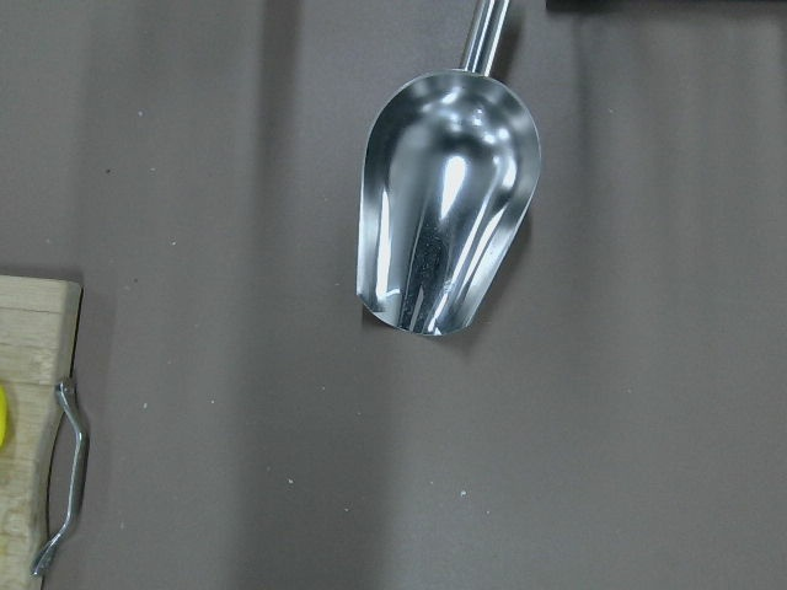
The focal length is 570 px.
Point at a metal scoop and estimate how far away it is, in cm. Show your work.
Position in the image: (445, 234)
Edge pixels: (367, 149), (536, 180)
Span in pixels = sqrt((536 - 367)^2 + (180 - 149)^2) = 172 px
True span ≈ 9.5 cm
Distance from the camera = focal length * true span / span in pixels = 570 * 9.5 / 172 = 31.5 cm
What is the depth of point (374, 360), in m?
0.345
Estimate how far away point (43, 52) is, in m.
0.386
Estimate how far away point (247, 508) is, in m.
0.342
